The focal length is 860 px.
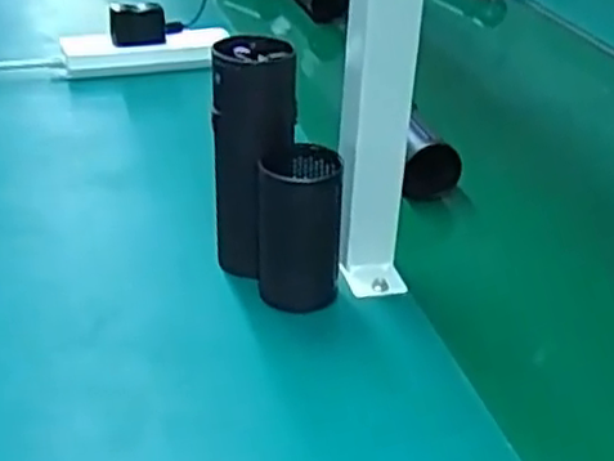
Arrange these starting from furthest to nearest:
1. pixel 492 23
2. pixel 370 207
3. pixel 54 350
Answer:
pixel 492 23 > pixel 370 207 > pixel 54 350

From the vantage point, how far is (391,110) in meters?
0.60

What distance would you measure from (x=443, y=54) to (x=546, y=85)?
181mm

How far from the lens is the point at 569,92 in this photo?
138.4cm

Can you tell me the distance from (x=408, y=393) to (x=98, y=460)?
0.598 ft

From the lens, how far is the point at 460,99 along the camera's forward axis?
4.819ft

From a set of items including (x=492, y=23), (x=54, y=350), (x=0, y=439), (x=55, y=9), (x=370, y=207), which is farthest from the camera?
(x=492, y=23)

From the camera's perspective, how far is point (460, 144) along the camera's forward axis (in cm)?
148.4

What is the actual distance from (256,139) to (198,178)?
6.29 inches

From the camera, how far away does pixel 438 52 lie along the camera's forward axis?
4.754 ft

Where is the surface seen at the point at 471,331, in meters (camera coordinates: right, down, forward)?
(0.292, 0.178, 1.503)

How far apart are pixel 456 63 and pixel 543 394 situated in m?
0.57

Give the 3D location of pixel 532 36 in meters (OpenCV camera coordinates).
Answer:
(0.364, -0.313, 1.369)

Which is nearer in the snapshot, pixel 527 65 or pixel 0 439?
pixel 0 439

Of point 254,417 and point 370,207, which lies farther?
point 370,207

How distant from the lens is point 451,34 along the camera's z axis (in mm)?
1426

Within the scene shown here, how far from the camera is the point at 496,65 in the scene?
1415 millimetres

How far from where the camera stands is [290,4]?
122.4cm

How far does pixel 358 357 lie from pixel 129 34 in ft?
1.84

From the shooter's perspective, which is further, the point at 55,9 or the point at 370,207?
the point at 55,9

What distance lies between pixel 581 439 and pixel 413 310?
852 millimetres

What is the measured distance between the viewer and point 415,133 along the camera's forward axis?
0.72m

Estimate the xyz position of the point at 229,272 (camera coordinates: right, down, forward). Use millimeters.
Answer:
(-55, 30, 626)
